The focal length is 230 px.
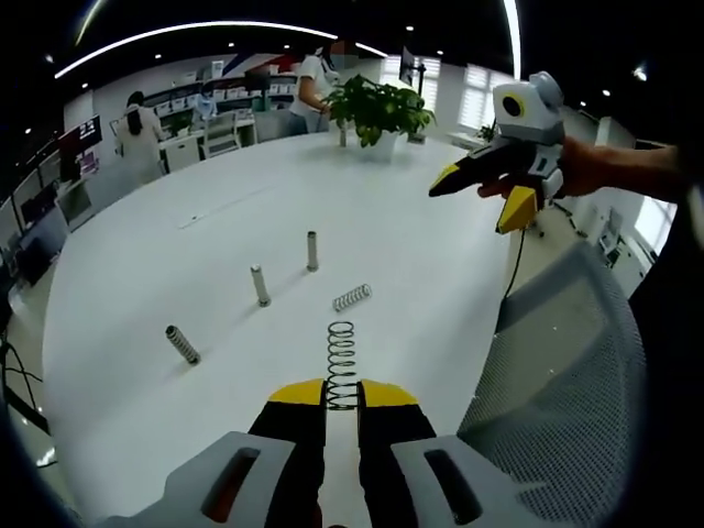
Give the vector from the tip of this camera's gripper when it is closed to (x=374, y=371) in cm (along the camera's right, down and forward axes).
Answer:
(2.4, 3.9, 10.2)

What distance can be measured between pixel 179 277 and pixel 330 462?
1.053 ft

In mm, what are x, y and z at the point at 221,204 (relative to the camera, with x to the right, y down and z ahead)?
(-294, -164, 471)

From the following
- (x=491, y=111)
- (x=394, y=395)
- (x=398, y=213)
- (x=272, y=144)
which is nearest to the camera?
(x=394, y=395)

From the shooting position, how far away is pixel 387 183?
0.606 metres

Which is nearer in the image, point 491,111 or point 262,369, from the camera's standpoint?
point 262,369

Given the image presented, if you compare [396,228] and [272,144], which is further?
[272,144]

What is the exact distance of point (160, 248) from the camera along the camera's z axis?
0.342m

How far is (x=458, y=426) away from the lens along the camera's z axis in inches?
6.73

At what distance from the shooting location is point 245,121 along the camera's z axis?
7.624ft

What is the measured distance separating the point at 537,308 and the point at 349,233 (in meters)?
0.324

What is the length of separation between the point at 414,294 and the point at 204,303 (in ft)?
0.915

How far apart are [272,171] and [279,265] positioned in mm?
470

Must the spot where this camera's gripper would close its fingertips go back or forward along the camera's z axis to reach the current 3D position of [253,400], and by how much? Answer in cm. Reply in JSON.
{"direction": "forward", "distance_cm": 6.7}

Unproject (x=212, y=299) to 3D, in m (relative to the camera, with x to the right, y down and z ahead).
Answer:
(-0.176, 0.034, 0.268)

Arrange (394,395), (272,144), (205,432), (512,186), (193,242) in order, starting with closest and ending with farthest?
(394,395) < (205,432) < (512,186) < (193,242) < (272,144)

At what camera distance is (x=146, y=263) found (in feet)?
1.011

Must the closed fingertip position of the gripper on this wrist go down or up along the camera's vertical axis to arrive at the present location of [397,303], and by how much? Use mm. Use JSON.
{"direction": "up", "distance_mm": 22}

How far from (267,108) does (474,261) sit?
4.325 meters

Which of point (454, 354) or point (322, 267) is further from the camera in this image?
point (322, 267)

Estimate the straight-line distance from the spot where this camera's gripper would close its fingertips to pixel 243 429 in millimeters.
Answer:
134

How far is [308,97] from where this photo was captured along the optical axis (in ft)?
3.737

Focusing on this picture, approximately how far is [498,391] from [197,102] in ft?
15.640

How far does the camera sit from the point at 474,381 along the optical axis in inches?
8.14

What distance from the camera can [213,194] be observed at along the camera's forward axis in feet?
1.708

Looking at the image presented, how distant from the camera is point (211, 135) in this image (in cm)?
209.0

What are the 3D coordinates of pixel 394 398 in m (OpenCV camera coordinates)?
(0.019, 0.050, 0.082)
